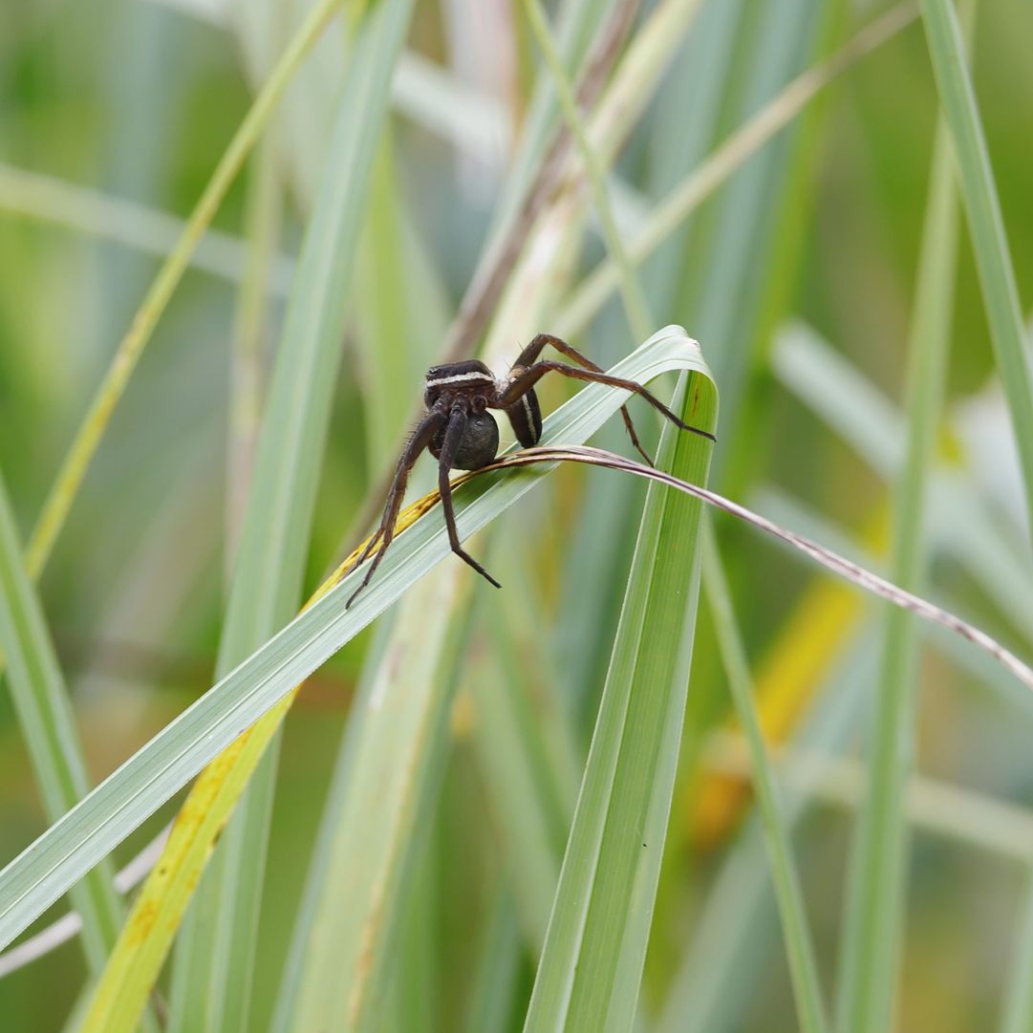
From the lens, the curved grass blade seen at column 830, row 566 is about 126 millimetres away.
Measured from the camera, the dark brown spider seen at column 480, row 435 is 144 millimetres away.
